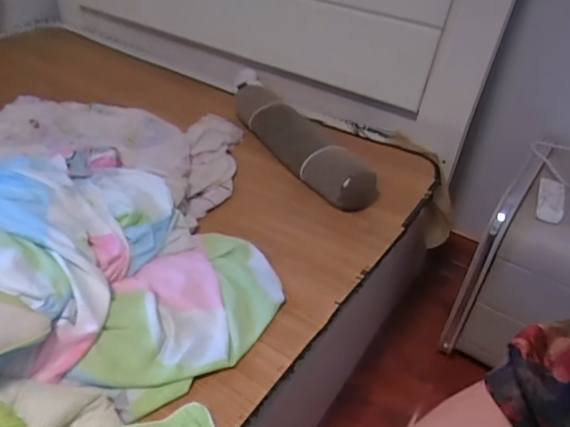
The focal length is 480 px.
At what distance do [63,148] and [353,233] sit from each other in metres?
0.66

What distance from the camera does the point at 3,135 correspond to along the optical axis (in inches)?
42.47

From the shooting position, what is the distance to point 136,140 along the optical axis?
3.496 ft

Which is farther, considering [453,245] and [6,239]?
[453,245]

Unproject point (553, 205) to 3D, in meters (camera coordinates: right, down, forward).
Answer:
(0.553, -0.017, 0.997)

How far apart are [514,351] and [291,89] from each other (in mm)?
1011

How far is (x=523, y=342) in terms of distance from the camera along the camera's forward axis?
32.8 centimetres

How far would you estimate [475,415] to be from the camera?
0.32 meters

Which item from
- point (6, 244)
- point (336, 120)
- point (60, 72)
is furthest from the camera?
point (60, 72)

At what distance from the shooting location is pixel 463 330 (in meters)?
1.16

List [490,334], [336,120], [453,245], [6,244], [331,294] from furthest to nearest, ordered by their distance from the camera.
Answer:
[453,245], [336,120], [490,334], [331,294], [6,244]

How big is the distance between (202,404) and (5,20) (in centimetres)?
140.3

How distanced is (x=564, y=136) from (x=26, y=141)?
122.3 centimetres

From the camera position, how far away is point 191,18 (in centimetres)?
129.2

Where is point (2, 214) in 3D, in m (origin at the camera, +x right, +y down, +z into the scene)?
(-0.425, 0.002, 0.729)

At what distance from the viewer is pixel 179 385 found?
25.33 inches

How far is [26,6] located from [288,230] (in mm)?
1193

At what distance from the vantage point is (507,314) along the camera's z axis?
42.08 inches

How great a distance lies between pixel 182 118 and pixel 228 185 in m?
0.49

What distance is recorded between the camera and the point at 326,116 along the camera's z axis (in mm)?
1235

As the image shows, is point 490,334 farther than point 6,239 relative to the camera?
Yes

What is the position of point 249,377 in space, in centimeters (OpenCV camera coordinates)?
(-5.0, 22.8, 67.1)

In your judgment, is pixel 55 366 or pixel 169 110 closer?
pixel 55 366
